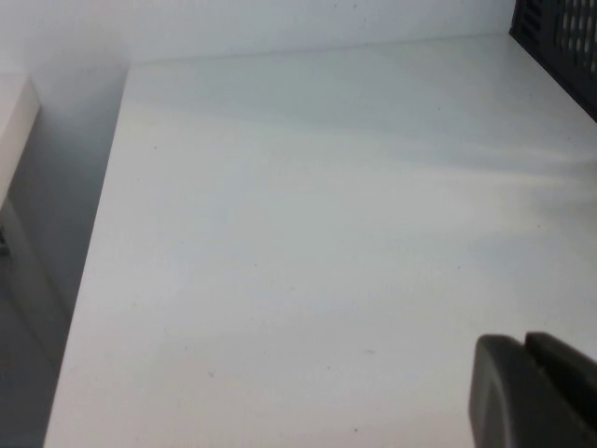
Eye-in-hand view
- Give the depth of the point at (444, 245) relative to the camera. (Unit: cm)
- Approximately 35.2 centimeters
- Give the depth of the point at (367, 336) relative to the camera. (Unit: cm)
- Approximately 30.1 centimeters
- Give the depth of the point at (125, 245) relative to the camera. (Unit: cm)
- Approximately 35.9 centimeters
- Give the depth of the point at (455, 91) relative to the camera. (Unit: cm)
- Approximately 50.0 centimeters
